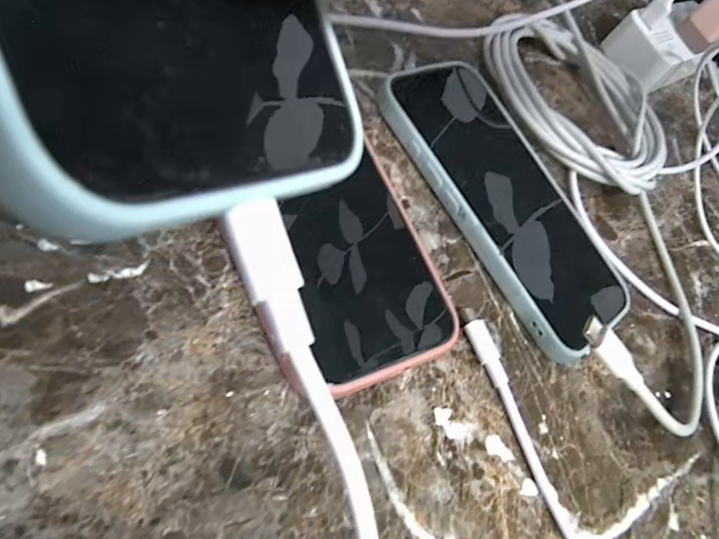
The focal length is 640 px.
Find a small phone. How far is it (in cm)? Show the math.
Pixel: (452, 125)
Opposite edges: (416, 69), (595, 338)
Size in pixels = sqrt((595 - 416)^2 + (338 - 69)^2) = 323 px
True size: about 15.0 cm
Depth = focal length * true size / size in pixels = 640 * 15.0 / 323 = 29.7 cm
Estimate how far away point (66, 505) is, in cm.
15.6
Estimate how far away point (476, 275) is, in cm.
28.4
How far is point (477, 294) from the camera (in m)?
0.28
